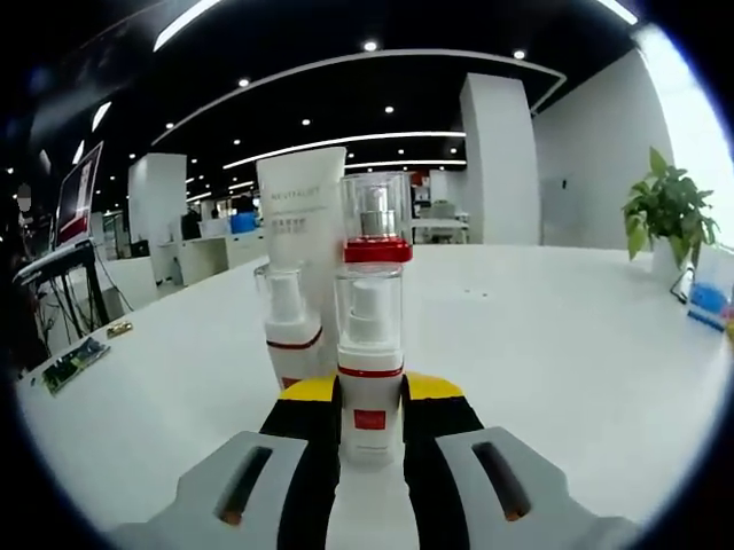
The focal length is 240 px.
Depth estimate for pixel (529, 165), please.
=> The depth is 204.8cm.
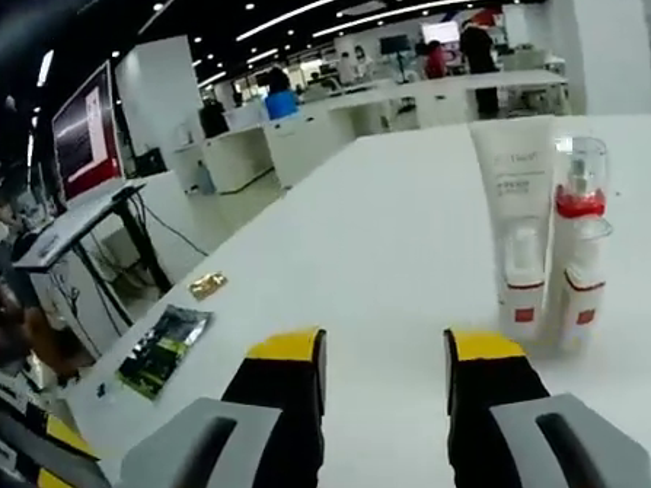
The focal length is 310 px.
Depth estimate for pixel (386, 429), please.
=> The depth is 20.6cm.
